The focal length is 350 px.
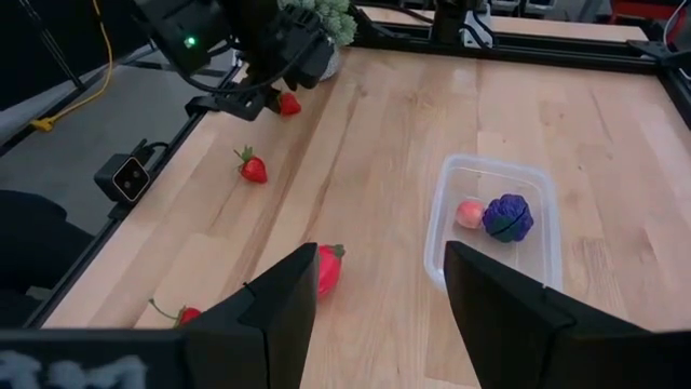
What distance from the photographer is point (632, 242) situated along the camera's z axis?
0.39 metres

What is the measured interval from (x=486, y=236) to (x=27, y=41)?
2.62 meters

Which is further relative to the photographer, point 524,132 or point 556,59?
point 556,59

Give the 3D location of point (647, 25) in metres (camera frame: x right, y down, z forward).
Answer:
(1.847, -1.060, 2.140)

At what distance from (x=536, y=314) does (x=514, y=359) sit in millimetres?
13

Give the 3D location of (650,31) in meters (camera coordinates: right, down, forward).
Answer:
(1.874, -1.023, 2.148)

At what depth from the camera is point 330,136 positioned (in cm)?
51.3

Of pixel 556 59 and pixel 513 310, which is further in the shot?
pixel 556 59

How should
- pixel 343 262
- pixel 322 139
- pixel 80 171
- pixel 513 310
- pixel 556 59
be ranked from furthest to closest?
pixel 80 171
pixel 556 59
pixel 322 139
pixel 343 262
pixel 513 310

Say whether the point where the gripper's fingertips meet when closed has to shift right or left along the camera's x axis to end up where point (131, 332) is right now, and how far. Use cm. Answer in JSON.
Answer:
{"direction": "left", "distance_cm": 3.2}

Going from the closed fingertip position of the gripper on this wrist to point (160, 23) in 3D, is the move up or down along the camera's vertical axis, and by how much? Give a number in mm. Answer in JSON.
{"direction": "up", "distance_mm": 170}

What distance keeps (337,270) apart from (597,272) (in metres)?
0.28

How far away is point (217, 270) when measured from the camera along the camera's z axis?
378mm

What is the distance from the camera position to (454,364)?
314 mm

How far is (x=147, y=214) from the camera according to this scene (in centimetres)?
42.9

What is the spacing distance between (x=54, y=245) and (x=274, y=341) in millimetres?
881

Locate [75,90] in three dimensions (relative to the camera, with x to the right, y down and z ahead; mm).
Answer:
(-1688, -666, 2151)

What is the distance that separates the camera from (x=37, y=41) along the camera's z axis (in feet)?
6.43

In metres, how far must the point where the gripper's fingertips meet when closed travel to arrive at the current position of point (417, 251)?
0.29

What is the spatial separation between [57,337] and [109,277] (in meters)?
0.42

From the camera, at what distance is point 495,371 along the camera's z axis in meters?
0.08

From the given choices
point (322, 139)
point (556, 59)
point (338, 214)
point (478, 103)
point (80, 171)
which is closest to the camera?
point (338, 214)

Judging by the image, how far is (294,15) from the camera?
1.380 feet

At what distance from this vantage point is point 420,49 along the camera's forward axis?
65.5 centimetres

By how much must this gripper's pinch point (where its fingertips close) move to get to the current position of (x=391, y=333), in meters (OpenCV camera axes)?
(0.032, 0.111, 0.223)

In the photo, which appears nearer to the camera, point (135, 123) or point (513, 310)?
point (513, 310)
